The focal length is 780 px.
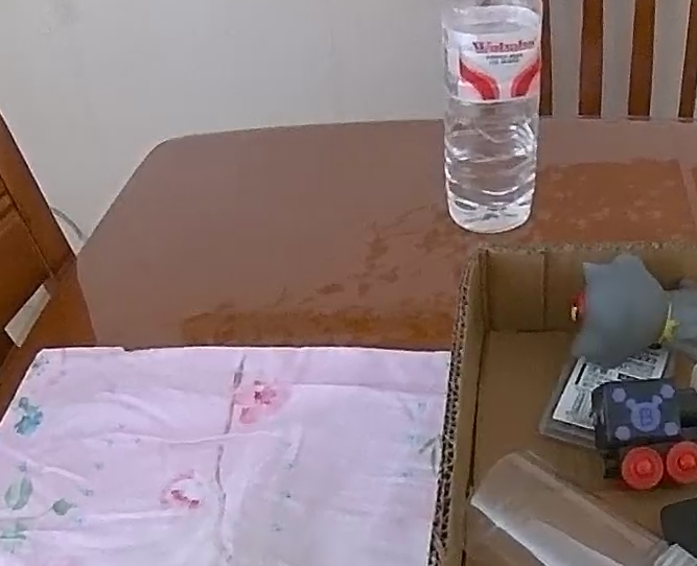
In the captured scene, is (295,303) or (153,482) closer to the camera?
(153,482)

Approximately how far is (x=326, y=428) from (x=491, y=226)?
203mm

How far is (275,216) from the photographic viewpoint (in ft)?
1.970

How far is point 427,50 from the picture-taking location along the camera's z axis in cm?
129.9

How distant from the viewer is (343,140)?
0.677 m

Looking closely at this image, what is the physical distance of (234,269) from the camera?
555mm

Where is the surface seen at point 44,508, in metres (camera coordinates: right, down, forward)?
(-0.177, 0.119, 0.407)

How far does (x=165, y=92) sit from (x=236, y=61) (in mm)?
160

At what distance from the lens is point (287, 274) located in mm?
540

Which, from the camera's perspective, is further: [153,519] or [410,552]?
[153,519]

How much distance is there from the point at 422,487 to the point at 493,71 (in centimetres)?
25.3

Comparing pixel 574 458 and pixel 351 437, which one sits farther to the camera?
pixel 351 437

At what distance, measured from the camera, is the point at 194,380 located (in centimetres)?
46.3

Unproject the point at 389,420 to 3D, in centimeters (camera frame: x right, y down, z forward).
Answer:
(2.2, 7.4, 41.5)

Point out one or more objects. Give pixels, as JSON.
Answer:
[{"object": "water bottle", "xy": [492, 77]}]

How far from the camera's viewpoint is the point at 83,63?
1417mm

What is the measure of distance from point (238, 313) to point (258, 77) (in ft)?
3.154

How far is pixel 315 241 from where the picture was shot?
565 millimetres
